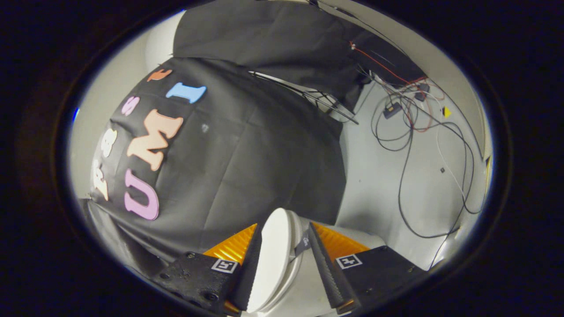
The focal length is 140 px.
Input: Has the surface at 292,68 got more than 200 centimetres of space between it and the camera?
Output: No.
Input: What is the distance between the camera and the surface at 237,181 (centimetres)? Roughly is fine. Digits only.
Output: 60
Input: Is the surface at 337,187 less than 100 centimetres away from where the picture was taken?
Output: Yes.
